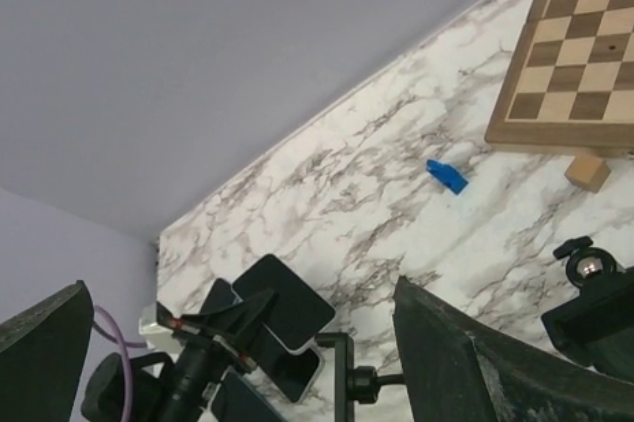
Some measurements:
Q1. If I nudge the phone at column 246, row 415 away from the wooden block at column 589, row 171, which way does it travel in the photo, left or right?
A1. Left

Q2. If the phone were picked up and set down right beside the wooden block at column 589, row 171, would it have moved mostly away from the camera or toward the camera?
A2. Toward the camera

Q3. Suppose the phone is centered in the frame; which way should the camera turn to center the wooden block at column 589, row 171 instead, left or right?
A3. Right

